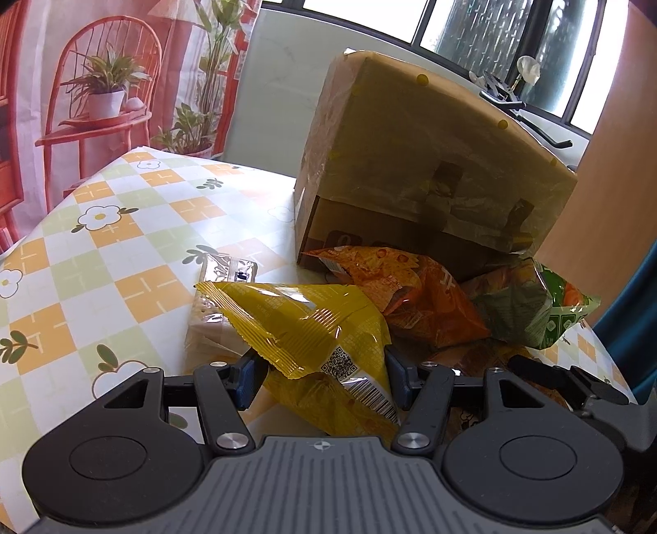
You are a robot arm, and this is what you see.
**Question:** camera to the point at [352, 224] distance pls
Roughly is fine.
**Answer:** 254 mm

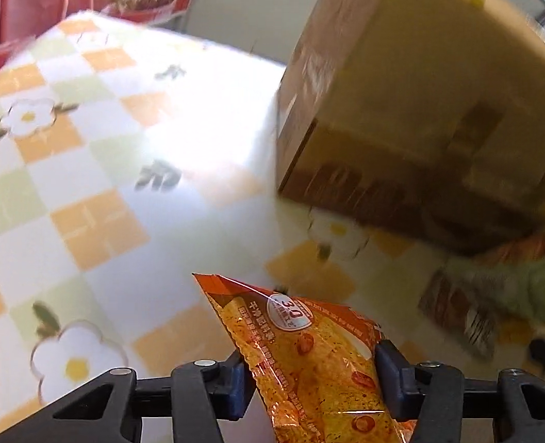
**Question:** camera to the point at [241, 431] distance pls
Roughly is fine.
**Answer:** 168 mm

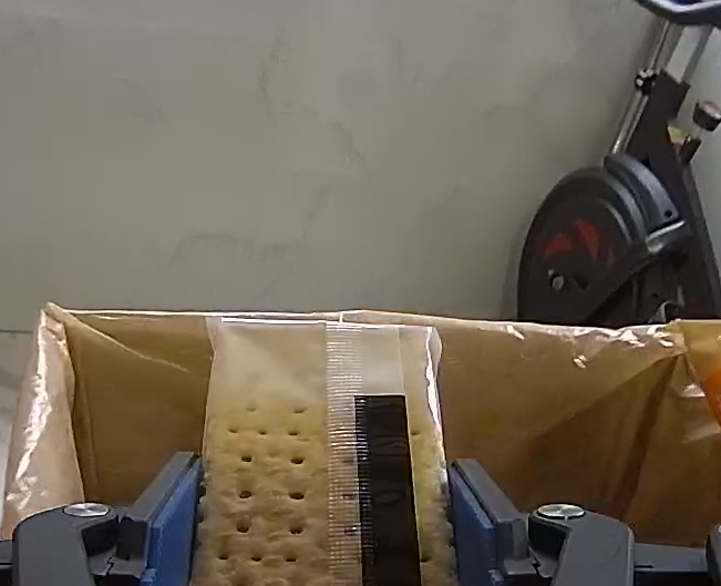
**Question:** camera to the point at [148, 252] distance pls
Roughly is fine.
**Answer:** 1412 mm

